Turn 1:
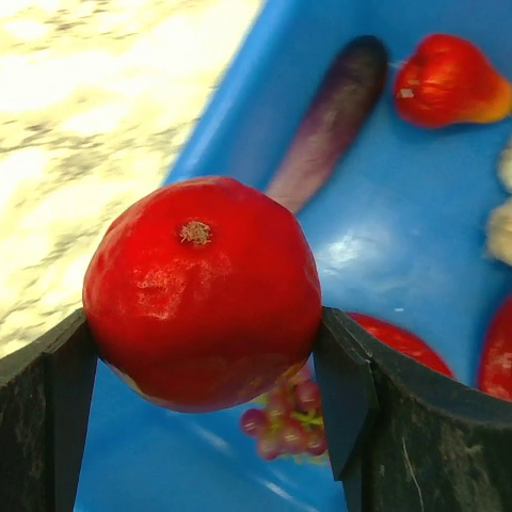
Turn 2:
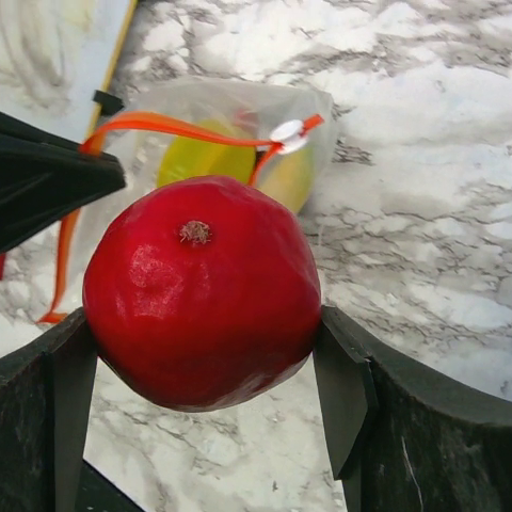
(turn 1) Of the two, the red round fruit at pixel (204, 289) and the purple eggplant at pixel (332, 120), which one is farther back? purple eggplant
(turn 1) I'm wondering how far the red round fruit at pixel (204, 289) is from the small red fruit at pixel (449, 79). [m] 0.255
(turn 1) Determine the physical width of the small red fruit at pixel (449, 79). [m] 0.068
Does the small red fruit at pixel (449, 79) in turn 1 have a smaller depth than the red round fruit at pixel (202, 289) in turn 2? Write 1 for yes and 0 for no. 0
